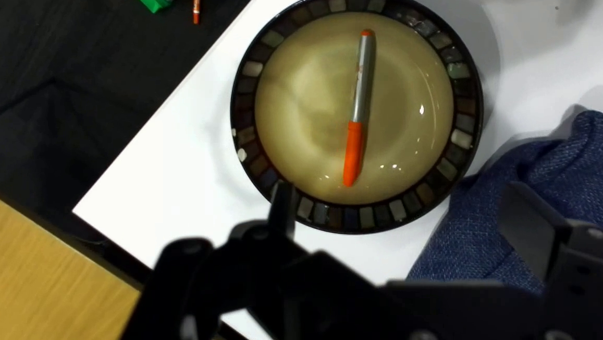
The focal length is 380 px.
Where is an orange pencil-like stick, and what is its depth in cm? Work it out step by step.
Location: (366, 45)
Edge pixels: (350, 186), (367, 29)
Size in pixels = sqrt((367 - 350)**2 + (186 - 29)**2) = 158 px
Real size ~ 13.9 cm
Distance from the camera = focal length * real size / size in pixels = 380 * 13.9 / 158 = 33.4 cm
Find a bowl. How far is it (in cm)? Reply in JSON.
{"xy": [292, 93], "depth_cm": 33.7}
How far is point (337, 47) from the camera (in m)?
0.33
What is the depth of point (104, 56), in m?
0.99
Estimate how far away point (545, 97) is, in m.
0.35
